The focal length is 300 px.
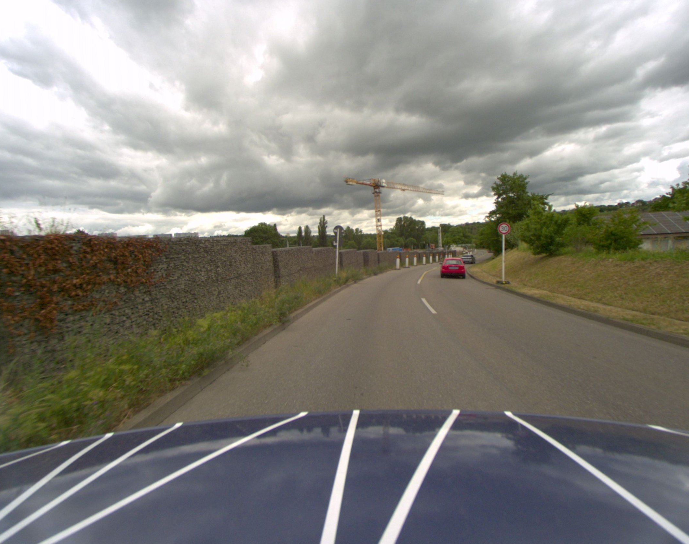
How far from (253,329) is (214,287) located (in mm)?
2680

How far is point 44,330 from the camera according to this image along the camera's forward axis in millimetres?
3386

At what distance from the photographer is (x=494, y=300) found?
1079 centimetres

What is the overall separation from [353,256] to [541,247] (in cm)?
1249

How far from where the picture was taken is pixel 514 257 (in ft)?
76.2

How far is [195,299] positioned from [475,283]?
1572 cm

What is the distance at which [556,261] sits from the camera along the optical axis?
1517 centimetres

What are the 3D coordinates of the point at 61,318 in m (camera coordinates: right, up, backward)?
(-3.33, -0.54, -3.66)

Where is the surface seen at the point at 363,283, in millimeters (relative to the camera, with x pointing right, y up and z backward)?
(1171, -650, -16946)

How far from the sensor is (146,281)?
494cm

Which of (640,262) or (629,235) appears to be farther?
(629,235)

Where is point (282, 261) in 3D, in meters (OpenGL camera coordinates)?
(-2.29, 0.40, -11.16)

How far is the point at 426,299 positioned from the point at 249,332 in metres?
7.74

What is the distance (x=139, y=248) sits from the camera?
192 inches

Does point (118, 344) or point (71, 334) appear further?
point (118, 344)

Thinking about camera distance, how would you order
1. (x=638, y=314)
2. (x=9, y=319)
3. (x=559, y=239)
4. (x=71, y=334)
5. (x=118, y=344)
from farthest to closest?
(x=559, y=239) → (x=638, y=314) → (x=118, y=344) → (x=71, y=334) → (x=9, y=319)

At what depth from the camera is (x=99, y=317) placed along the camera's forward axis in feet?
13.5

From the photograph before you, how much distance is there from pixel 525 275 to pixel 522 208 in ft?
122

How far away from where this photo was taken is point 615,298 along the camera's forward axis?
8597mm

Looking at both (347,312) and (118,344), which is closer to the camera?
(118,344)

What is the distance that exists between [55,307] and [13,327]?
425 mm

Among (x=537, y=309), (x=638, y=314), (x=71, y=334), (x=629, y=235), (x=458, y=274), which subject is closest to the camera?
(x=71, y=334)

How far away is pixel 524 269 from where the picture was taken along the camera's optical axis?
17.5 m
